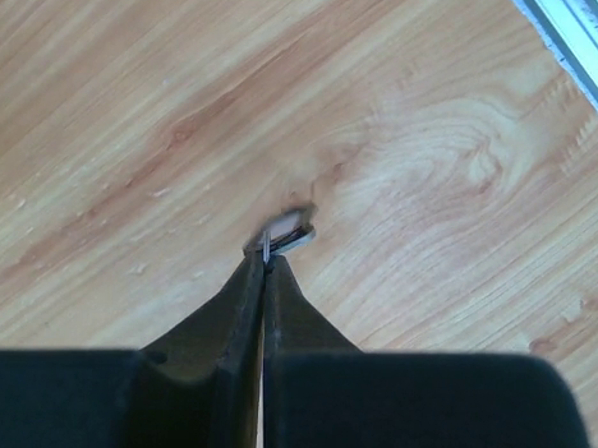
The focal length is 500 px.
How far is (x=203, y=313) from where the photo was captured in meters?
0.098

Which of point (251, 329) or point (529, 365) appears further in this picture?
point (251, 329)

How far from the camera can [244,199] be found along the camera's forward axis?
8.71 inches

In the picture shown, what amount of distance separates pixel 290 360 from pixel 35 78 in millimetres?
230

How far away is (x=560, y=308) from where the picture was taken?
22.3 cm

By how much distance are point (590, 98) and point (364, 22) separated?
0.351 ft

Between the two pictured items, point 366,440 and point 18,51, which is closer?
point 366,440

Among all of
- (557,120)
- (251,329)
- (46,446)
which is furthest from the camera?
(557,120)

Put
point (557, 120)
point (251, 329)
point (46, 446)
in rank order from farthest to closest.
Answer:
point (557, 120), point (251, 329), point (46, 446)

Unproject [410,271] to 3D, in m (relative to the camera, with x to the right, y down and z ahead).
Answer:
(0.050, 0.021, 0.223)

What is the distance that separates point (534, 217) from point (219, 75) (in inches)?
5.93

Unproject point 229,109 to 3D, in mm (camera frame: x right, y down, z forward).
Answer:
(-31, -51, 216)

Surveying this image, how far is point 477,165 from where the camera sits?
21.5cm

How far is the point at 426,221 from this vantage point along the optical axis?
22.0 cm

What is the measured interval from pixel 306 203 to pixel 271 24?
0.079 metres

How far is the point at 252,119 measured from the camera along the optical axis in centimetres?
21.6

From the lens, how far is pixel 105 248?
0.227 m

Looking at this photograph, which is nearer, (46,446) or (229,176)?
(46,446)

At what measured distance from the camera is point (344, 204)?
220mm

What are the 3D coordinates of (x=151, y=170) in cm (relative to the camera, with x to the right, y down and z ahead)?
(-6.6, -2.4, 22.1)

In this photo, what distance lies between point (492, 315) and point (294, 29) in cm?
15.3

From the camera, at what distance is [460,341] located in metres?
0.227
